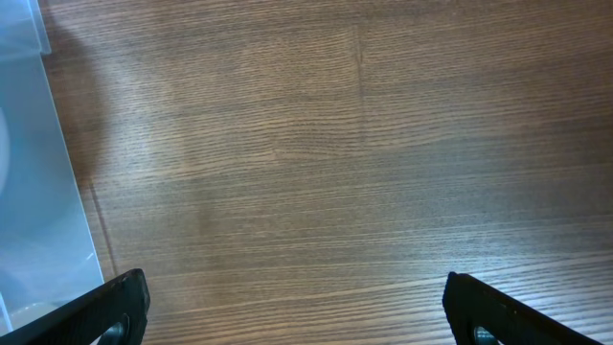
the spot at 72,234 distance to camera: 0.269 m
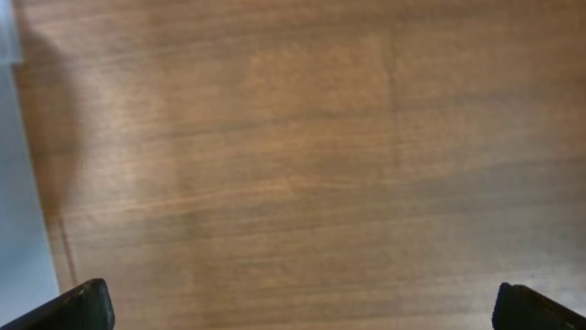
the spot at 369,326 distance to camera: 0.276 m
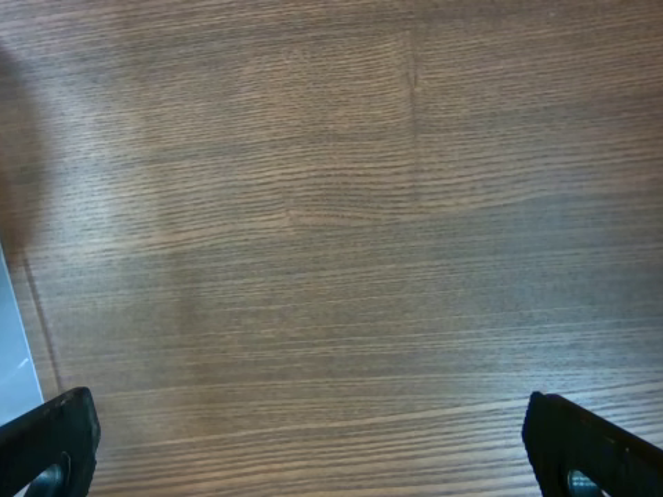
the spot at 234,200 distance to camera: 0.255 m
